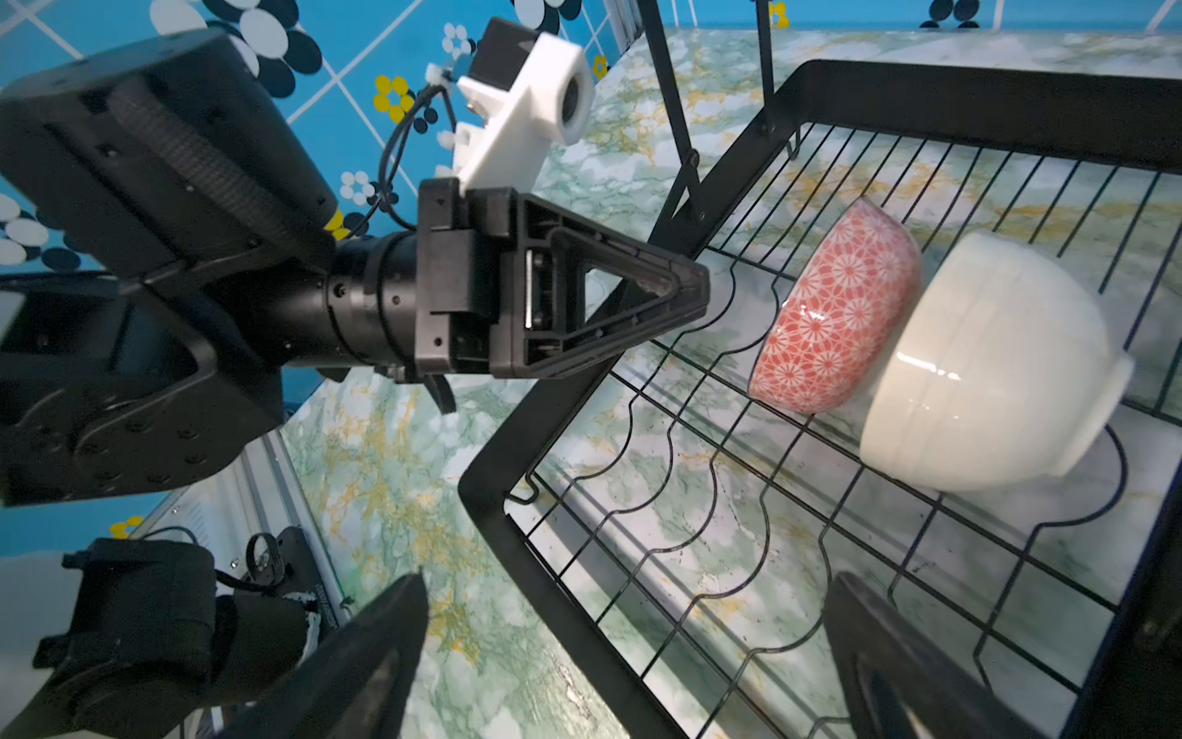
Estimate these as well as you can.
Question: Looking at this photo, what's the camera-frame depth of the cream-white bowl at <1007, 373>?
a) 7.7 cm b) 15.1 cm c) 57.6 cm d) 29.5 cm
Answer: b)

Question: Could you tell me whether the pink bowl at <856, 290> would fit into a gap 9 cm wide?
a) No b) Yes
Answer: b)

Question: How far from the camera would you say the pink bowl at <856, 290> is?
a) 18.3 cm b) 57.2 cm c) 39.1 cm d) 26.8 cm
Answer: a)

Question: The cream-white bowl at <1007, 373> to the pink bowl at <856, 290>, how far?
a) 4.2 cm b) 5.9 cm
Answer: b)

